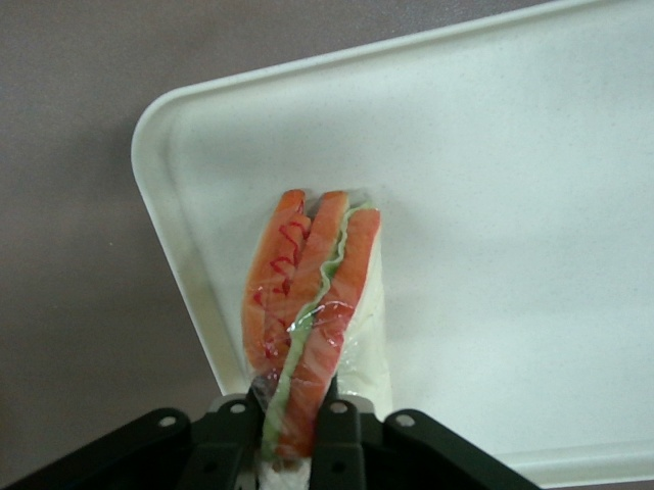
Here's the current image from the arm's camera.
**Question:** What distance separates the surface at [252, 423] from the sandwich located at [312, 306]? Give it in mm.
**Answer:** 39mm.

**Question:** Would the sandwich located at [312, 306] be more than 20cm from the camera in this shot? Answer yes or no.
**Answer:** No.

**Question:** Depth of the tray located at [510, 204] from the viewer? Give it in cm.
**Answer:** 19cm.

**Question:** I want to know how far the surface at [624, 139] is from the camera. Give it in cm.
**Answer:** 17cm.

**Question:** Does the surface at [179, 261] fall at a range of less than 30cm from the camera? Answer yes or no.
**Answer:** Yes.

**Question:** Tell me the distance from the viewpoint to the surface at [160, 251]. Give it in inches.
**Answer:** 8in.

